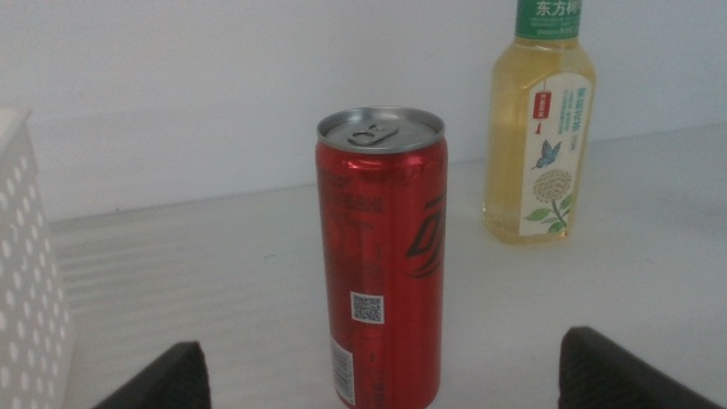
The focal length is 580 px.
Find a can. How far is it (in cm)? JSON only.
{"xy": [380, 266], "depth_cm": 23.2}
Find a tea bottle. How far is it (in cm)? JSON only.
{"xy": [541, 128], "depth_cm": 38.7}
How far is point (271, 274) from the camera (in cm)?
42.3
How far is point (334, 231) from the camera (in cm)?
23.2
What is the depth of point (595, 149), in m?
0.619
